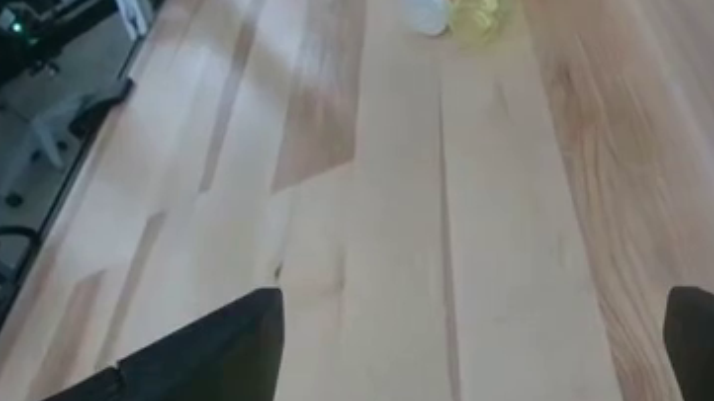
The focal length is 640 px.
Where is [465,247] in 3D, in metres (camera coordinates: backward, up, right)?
(-0.215, -0.016, 0.037)

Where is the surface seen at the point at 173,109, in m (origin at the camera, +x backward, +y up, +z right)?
(-0.439, 0.061, -0.121)

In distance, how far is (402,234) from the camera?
237 mm

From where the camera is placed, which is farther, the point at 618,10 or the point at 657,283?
the point at 618,10

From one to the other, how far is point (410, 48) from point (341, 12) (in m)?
0.087

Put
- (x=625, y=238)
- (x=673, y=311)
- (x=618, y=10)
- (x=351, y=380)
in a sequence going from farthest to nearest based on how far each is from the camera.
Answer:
1. (x=618, y=10)
2. (x=351, y=380)
3. (x=625, y=238)
4. (x=673, y=311)

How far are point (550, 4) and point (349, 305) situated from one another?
0.157m

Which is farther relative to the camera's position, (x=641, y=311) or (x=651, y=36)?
(x=651, y=36)

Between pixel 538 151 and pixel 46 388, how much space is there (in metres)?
0.248

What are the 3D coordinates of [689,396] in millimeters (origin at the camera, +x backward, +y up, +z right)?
(-94, -30, 51)

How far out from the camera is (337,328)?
8.91 inches

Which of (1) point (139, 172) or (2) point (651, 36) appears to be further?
(1) point (139, 172)

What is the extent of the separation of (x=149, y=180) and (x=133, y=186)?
0.049 feet

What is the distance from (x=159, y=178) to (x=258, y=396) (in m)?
0.308

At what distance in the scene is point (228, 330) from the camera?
8.7cm

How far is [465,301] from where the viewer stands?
0.201 meters

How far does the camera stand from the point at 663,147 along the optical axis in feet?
0.633

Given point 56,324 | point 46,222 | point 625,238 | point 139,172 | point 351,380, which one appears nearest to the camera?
point 625,238

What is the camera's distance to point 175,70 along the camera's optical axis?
0.483 metres

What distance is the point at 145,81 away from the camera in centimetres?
50.3

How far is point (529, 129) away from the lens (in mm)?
233

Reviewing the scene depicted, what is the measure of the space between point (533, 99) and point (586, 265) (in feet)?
0.271

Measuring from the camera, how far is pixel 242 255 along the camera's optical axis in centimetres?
28.6
